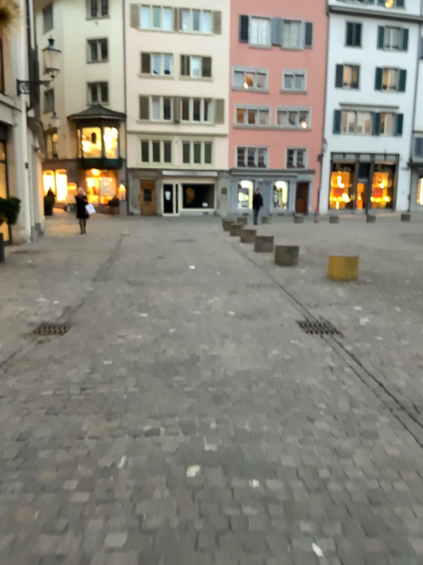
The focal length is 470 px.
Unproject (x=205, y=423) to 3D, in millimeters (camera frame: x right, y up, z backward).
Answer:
(-35, -898, -2891)

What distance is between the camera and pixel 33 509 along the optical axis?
2.08m

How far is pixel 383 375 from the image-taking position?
3.85 m

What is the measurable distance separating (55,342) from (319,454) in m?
2.89

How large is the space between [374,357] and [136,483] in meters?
2.75

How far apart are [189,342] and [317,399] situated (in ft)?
5.16

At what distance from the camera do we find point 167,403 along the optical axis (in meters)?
3.17

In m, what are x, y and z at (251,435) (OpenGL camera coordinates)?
(0.24, -0.93, -2.77)

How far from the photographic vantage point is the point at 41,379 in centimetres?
360

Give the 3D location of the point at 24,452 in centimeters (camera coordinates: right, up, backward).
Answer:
(-100, -95, -255)

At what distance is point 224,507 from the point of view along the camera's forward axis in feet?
6.89

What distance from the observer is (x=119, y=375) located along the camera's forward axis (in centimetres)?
367

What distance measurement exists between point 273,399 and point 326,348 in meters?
1.41

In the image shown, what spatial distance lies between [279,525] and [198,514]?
35 centimetres

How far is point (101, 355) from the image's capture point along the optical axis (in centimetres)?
414

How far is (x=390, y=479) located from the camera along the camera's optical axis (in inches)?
93.6

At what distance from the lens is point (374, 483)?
7.66ft
